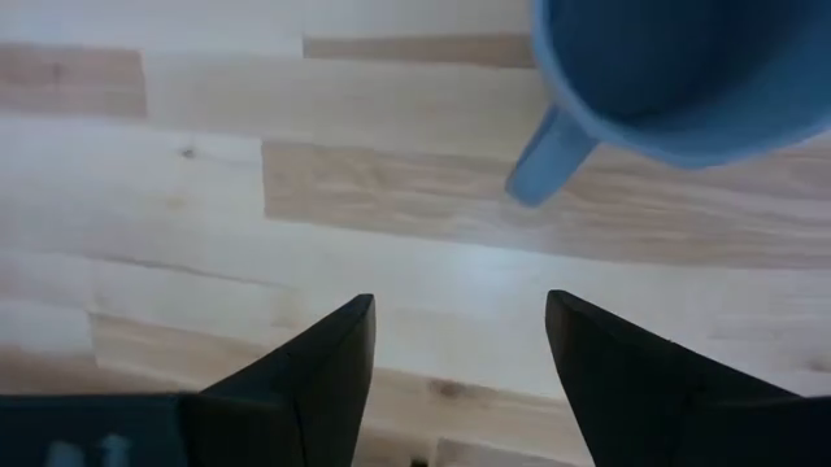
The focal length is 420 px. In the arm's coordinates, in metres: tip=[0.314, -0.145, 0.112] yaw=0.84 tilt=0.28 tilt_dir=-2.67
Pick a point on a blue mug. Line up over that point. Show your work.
Blue mug: at (688, 78)
Going straight down, the gripper lands at: (498, 217)
Error right in the picture ≈ 0.083 m
Error up in the picture ≈ 0.069 m
Picture right, in the arm's axes = (cos(yaw), sin(yaw)) = (cos(0.84), sin(0.84)) = (0.667, 0.745)
Picture up, in the arm's axes = (-sin(yaw), cos(yaw)) = (-0.745, 0.667)
Move = error right × picture right + error up × picture up = 0.083 × (0.667, 0.745) + 0.069 × (-0.745, 0.667) = (0.004, 0.108) m
Goal = tip + move = (0.314, -0.145) + (0.004, 0.108) = (0.318, -0.037) m
Length of the move = √(0.004² + 0.108²) = 0.108 m
Lined up before moving (within 0.02 m)? 0.108 ≥ 0.02, so no
